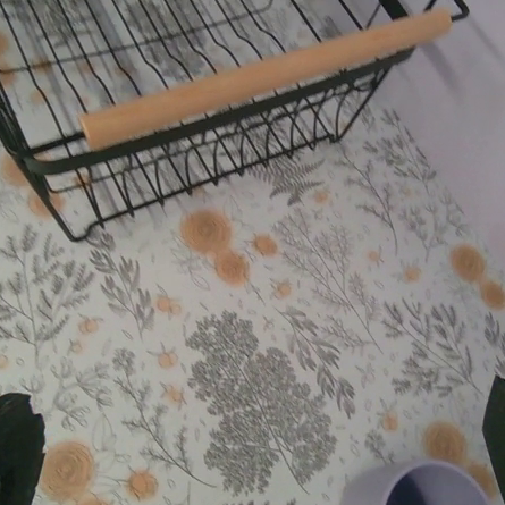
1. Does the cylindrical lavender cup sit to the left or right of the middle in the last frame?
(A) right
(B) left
A
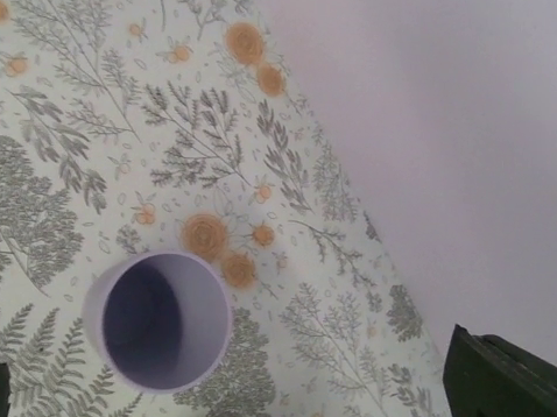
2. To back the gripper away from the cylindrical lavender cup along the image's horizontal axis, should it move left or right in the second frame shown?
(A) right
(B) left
A
